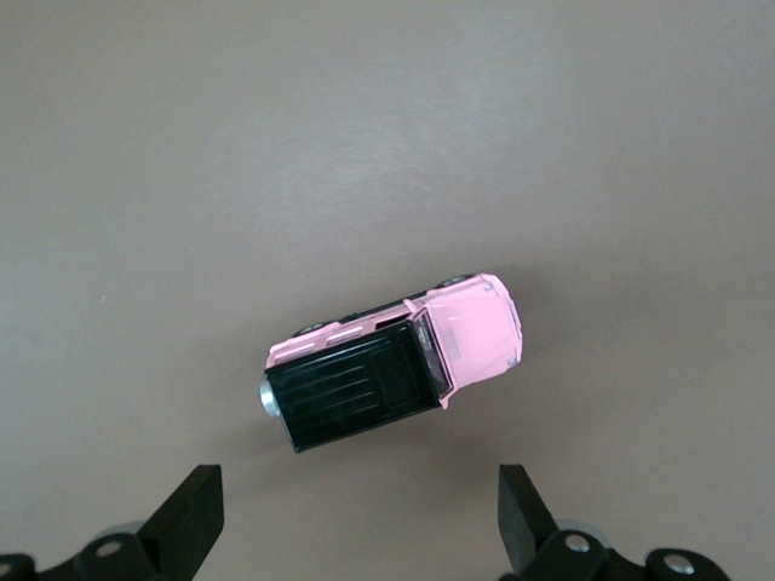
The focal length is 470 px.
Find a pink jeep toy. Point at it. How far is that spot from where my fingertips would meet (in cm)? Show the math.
Where the fingertips would meet: pixel (361, 473), depth ≈ 16.4 cm
Pink jeep toy: pixel (354, 374), depth ≈ 21.2 cm
Ahead = object depth − fingertip depth = 21.2 − 16.4 = 4.8 cm
Right of the fingertips ≈ -0.6 cm
Down from the fingertips ≈ -2.7 cm
Straight-line distance = √(ahead² + right² + down²) = √(4.8² + (-0.6)² + (-2.7)²) = 5.5 cm
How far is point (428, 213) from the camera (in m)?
0.248
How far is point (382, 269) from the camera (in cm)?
25.2
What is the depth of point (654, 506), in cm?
26.8
